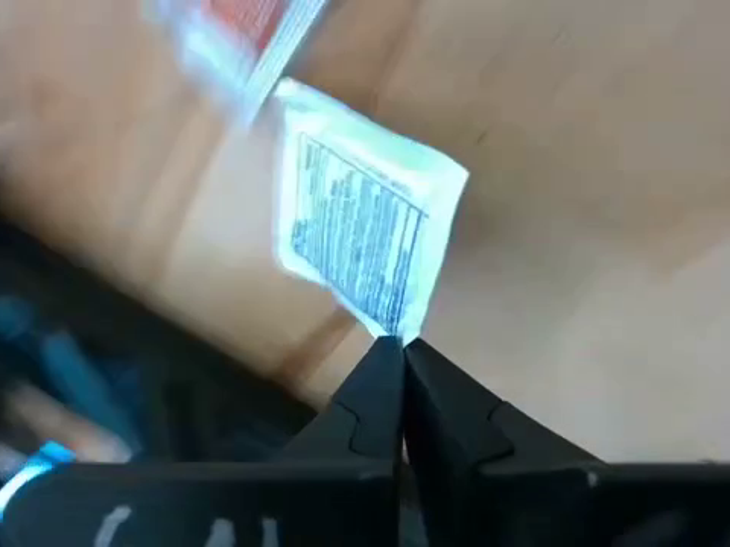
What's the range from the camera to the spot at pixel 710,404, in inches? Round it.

5 inches

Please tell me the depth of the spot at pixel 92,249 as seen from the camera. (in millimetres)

152 millimetres

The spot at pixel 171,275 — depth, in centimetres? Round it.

15 centimetres

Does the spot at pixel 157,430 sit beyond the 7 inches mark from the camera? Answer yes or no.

no

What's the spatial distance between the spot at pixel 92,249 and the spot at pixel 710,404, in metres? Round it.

0.18 metres

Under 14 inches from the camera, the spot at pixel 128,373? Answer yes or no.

yes

